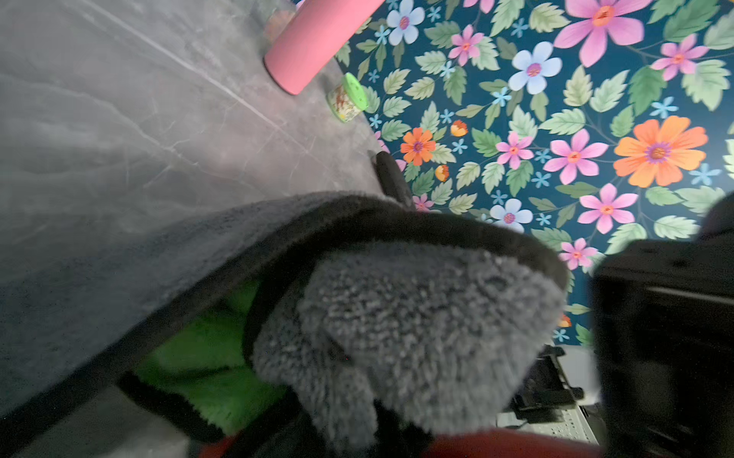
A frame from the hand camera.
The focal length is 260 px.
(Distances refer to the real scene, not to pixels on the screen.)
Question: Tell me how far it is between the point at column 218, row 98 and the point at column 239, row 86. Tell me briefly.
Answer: approx 4.6 cm

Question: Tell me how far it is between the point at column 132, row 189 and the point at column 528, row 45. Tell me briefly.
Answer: approx 69.9 cm

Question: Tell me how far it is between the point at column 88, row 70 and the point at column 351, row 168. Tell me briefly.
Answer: approx 32.5 cm

